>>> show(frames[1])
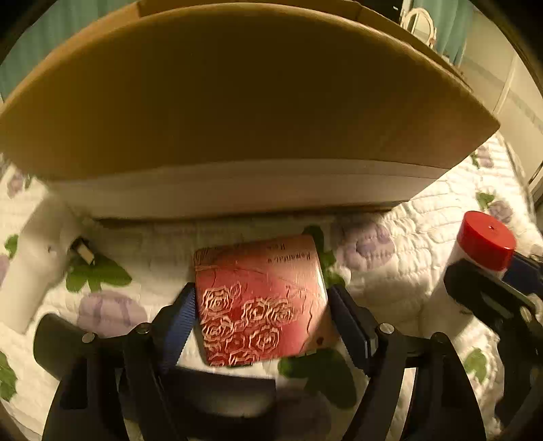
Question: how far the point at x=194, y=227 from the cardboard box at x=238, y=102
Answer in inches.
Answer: 4 in

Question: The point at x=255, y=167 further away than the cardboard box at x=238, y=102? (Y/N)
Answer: Y

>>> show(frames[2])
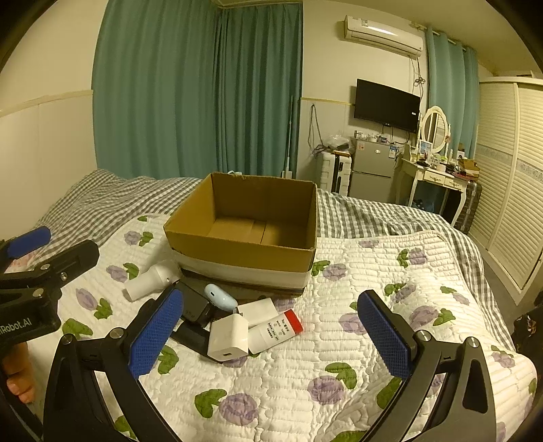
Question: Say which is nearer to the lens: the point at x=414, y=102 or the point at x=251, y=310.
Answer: the point at x=251, y=310

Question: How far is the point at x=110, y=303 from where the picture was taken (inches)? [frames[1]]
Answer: 4 in

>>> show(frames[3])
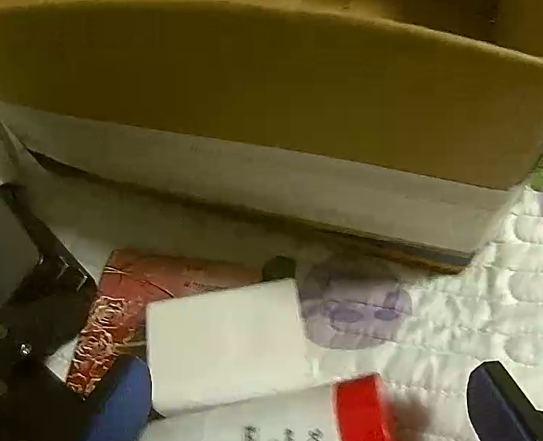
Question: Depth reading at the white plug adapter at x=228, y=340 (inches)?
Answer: 6 in

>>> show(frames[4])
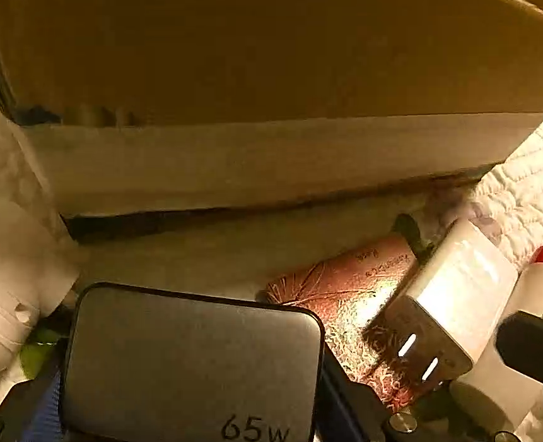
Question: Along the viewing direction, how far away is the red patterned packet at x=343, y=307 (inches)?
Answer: 6 in

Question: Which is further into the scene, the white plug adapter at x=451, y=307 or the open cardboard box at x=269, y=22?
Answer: the white plug adapter

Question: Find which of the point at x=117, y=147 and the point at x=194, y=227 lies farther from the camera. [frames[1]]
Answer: the point at x=194, y=227

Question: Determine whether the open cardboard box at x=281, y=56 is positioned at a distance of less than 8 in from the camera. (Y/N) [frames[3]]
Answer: Y

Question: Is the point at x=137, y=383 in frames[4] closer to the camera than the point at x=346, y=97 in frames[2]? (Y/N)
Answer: Y

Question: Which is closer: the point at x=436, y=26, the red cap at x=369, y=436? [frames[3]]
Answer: the red cap at x=369, y=436

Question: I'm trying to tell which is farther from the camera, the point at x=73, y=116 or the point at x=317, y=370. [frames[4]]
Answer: the point at x=317, y=370

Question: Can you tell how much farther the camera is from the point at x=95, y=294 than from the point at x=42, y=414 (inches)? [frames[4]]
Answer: 1 in

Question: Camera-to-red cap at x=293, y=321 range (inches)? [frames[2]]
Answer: 10 in

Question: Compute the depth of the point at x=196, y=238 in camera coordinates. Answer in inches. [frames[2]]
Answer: 11 in

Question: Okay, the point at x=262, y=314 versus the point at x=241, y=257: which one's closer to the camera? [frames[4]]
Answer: the point at x=262, y=314

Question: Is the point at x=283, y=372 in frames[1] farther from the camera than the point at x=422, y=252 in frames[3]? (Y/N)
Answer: N

